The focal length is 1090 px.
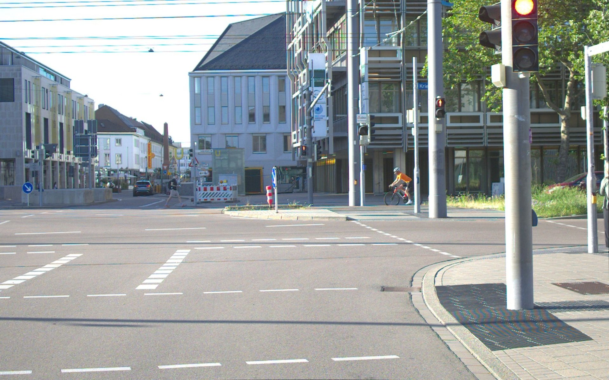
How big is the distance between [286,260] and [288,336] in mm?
8240

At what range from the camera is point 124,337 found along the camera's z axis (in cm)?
978

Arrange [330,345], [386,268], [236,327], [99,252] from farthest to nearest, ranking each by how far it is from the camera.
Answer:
1. [99,252]
2. [386,268]
3. [236,327]
4. [330,345]

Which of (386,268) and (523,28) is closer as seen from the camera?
(386,268)

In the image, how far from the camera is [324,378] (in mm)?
7901

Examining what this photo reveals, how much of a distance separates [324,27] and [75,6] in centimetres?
3931

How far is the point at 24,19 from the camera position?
36.4 meters

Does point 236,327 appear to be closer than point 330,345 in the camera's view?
No

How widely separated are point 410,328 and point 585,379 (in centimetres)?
290

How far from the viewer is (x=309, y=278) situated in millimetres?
14876

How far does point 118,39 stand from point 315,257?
17.1 m

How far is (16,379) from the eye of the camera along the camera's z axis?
7828mm

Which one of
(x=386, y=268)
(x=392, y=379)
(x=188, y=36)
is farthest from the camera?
(x=188, y=36)

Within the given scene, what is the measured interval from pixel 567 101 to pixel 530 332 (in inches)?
2360

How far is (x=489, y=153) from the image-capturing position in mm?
75486

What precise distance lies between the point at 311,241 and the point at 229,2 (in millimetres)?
14220

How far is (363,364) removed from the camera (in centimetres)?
846

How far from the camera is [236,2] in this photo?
34380 millimetres

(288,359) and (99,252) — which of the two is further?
(99,252)

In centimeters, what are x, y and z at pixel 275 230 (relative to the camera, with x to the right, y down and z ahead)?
(-64, 102, 2557)

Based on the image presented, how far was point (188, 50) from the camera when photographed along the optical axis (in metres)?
37.1

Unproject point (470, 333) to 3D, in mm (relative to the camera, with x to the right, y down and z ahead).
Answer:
(1557, 1364, 10097)

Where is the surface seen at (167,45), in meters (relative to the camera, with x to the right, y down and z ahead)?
(-4.57, -4.74, 36.77)
